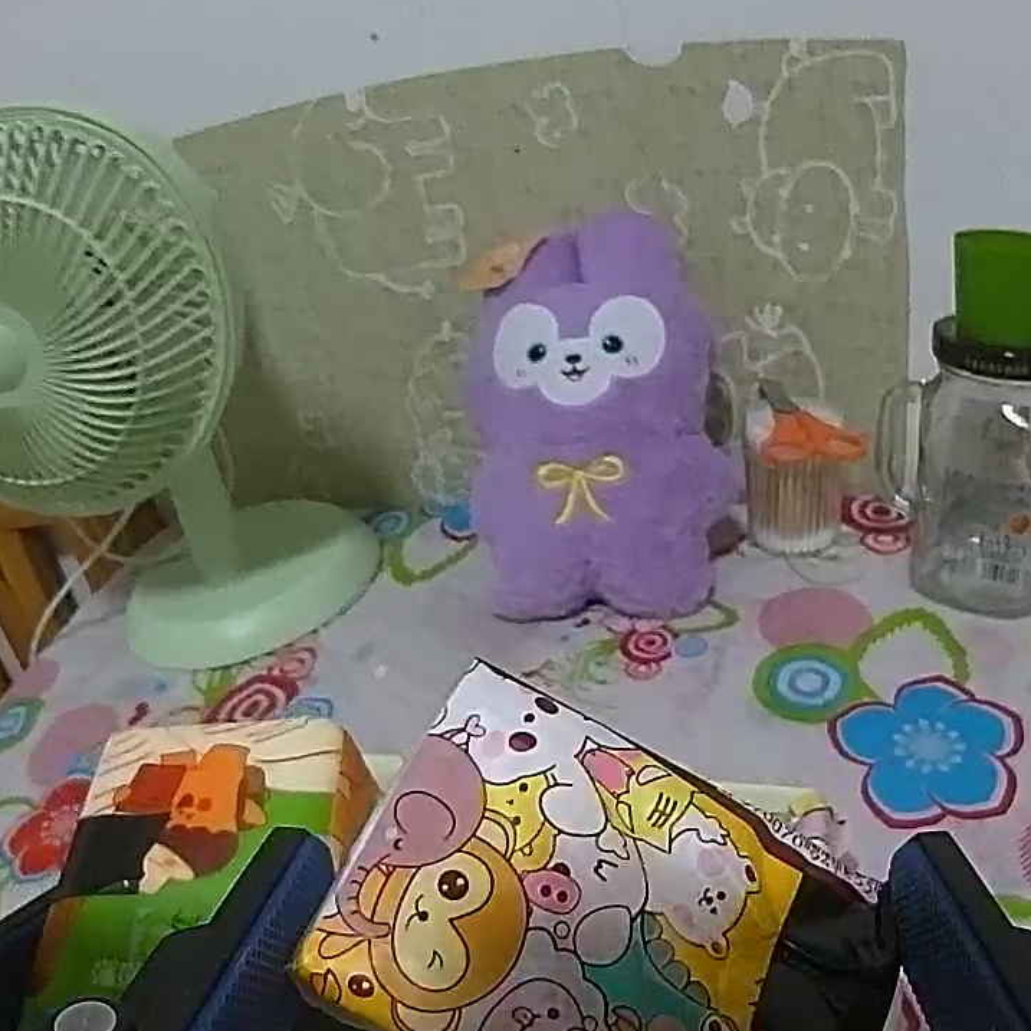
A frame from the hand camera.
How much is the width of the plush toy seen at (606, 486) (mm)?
Looks like 120 millimeters.
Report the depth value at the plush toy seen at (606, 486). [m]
I'd estimate 0.429 meters.
